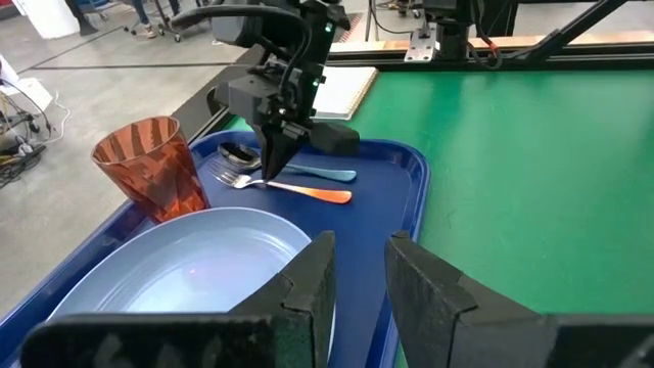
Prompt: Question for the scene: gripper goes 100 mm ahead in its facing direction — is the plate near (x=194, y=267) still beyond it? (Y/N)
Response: Y

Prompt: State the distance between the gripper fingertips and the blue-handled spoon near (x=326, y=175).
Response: about 340 mm

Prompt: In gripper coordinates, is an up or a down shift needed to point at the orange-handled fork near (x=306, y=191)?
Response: down

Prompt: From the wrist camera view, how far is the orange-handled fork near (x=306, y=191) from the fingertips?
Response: about 322 mm

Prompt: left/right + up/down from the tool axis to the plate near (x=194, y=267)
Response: left by 157 mm / down by 147 mm

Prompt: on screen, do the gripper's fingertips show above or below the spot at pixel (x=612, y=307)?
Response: above

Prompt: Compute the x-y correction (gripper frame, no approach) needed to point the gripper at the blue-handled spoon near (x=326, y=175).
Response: left by 16 mm / down by 82 mm

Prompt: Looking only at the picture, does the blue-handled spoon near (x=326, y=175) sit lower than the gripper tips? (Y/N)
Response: N

